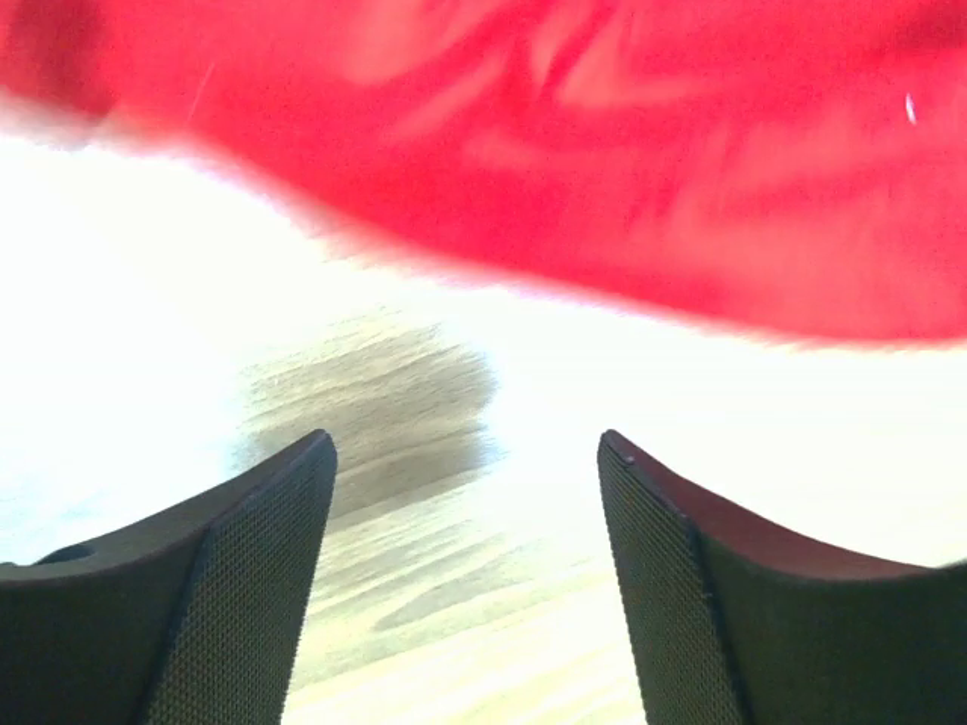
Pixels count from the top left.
jaw tips to the red cloth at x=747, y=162 forward along the approach axis: 9.7 centimeters
the red cloth side relative to gripper (left/right): Right
